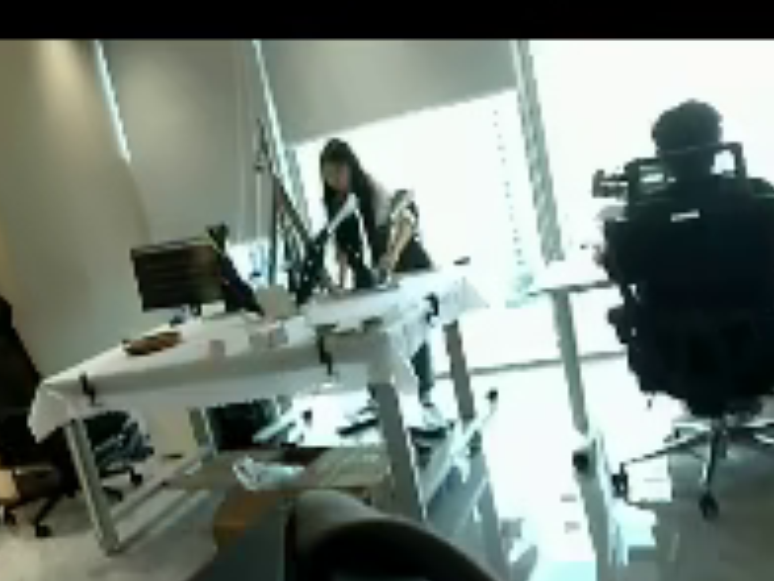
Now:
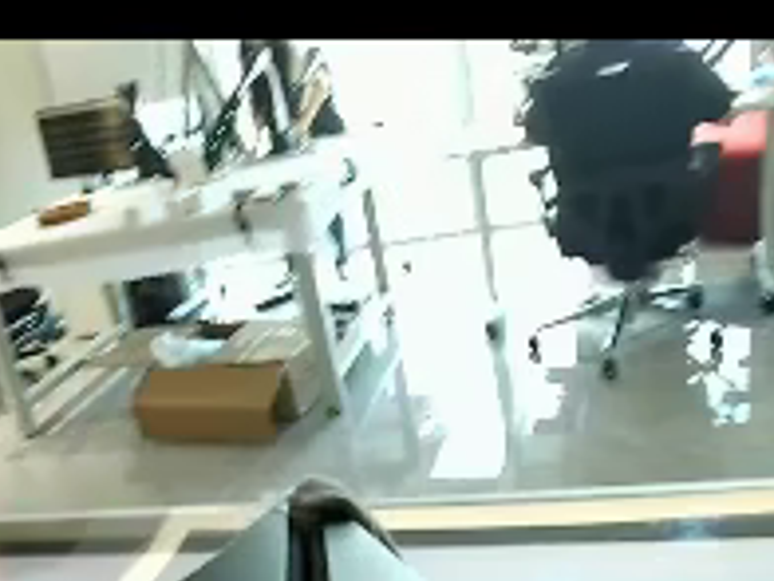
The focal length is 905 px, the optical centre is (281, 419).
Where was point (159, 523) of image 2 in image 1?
out of view
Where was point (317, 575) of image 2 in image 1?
on the gripper
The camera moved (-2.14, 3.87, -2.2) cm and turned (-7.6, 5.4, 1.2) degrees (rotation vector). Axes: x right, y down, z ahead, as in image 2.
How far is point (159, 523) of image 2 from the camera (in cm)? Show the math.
Same point in image 1: out of view, so can't triangulate
Depth ≈ 129.0 cm
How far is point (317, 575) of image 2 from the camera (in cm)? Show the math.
Same point in image 1: it moves with the camera, so can't triangulate
Depth ≈ 14.6 cm
